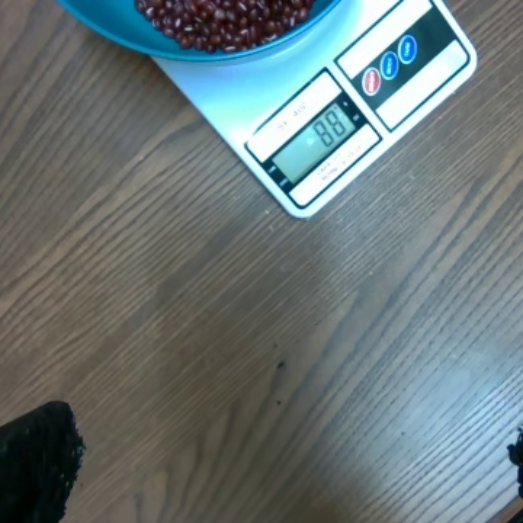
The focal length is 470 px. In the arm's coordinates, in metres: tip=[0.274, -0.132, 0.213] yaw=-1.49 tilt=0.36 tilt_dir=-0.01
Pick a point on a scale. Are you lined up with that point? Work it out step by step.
Scale: at (310, 106)
Where the gripper would land: (296, 280)
Error right in the picture ≈ 0.007 m
Error up in the picture ≈ 0.108 m
Picture right, in the arm's axes = (cos(yaw), sin(yaw)) = (cos(-1.49), sin(-1.49)) = (0.081, -0.997)
Picture up, in the arm's axes = (-sin(yaw), cos(yaw)) = (0.997, 0.081)
Move = error right * picture right + error up * picture up = 0.007 * (0.081, -0.997) + 0.108 * (0.997, 0.081) = (0.108, 0.002) m
Target = tip + move = (0.274, -0.132) + (0.108, 0.002) = (0.382, -0.130) m
Length of the move = sqrt(0.108^2 + 0.002^2) = 0.108 m
Lined up (within 0.02 m)? 0.108 >= 0.02, so no
